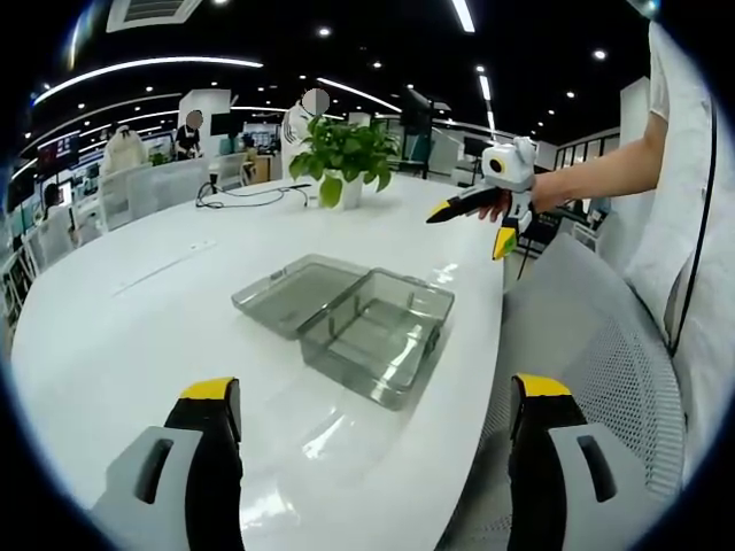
box (x, y)	(373, 333)
